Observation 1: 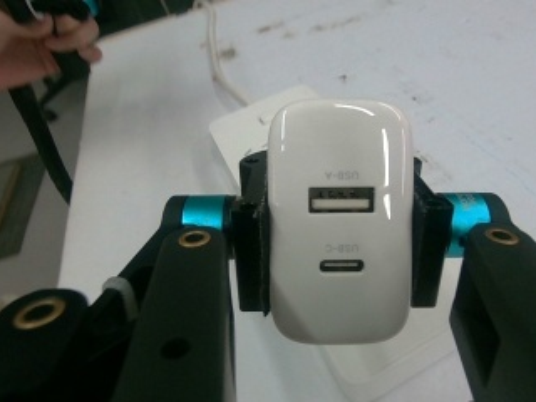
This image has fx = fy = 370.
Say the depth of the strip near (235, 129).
about 10.6 inches

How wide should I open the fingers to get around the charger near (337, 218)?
about 1.3 inches

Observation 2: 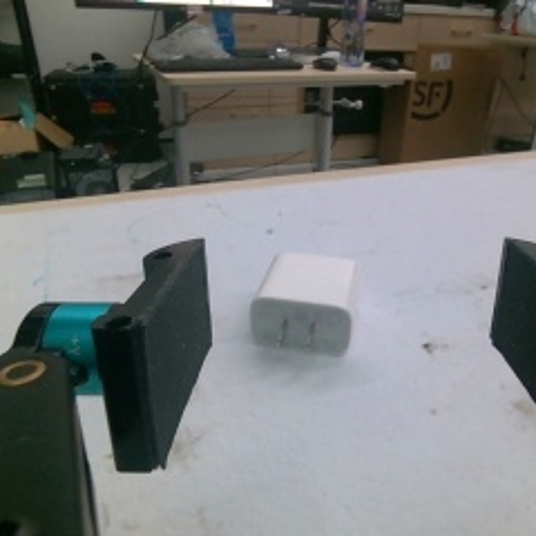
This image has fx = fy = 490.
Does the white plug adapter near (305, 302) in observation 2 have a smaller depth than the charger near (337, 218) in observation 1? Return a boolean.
false

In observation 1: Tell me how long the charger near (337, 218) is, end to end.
about 2.3 inches

